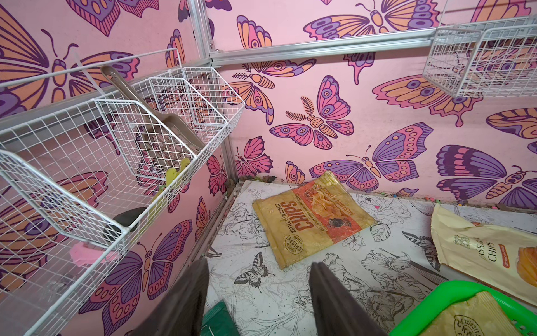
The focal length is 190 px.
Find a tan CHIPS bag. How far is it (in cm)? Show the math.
Pixel: (312, 216)
Opposite edges: (299, 187), (328, 246)
Size in pixels = √((328 − 299)² + (246 − 187)²) = 66 px
Real size ≈ 20.1 cm
Depth = focal length × real size ÷ size in pixels = 190 × 20.1 ÷ 66 = 57.9 cm
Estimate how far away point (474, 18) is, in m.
0.364
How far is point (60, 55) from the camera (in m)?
0.250
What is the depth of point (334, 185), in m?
0.610
